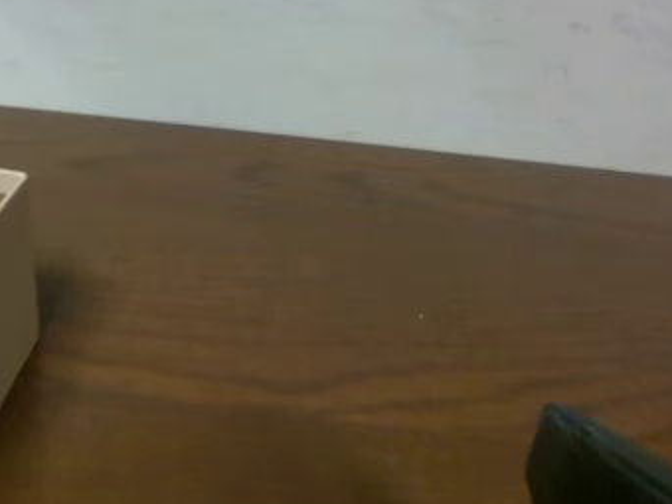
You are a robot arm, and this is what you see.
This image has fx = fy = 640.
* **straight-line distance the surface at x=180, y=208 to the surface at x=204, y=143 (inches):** 5
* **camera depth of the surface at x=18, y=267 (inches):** 11
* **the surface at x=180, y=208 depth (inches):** 18
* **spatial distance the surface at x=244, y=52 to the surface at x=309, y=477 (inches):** 15
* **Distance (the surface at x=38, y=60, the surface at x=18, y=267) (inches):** 13
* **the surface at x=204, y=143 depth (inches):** 22
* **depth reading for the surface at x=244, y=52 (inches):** 22
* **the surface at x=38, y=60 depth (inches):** 21
